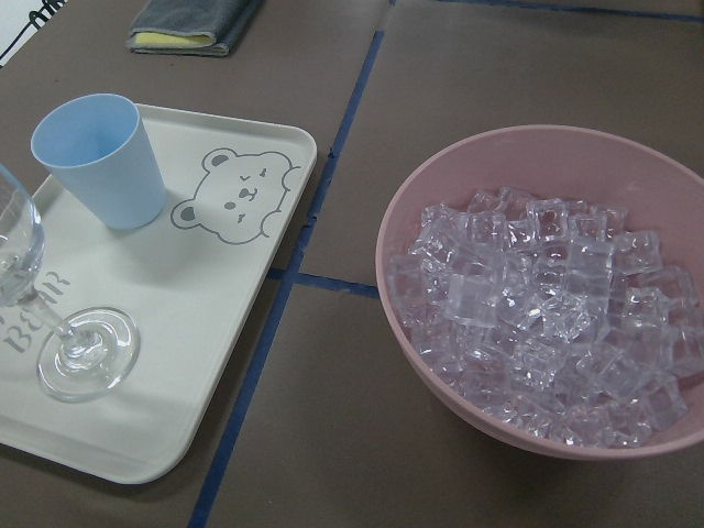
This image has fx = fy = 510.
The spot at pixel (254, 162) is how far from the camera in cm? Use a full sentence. The scene depth at the spot at pixel (254, 162) is 45.3 cm.
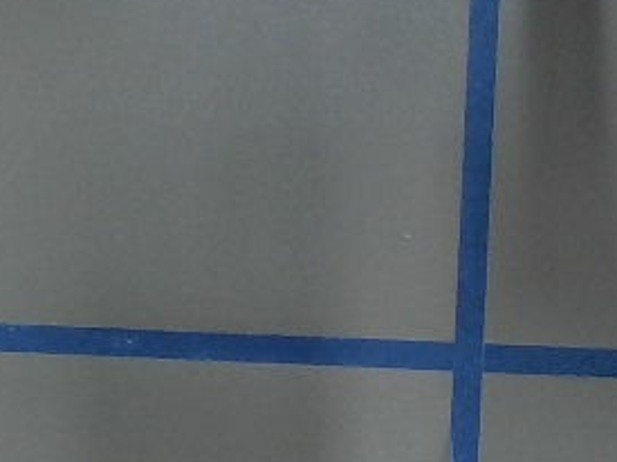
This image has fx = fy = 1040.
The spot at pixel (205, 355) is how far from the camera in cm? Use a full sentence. The scene depth at the spot at pixel (205, 355) is 36.2 cm.
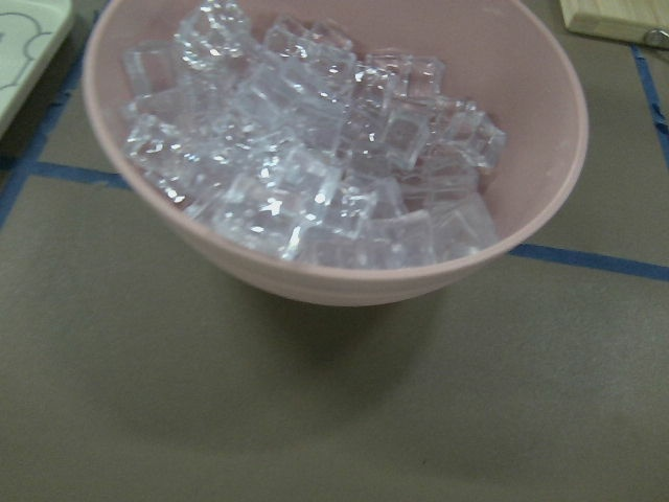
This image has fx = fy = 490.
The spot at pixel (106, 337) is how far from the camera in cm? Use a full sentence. The scene depth at the spot at pixel (106, 337) is 24.5 cm.
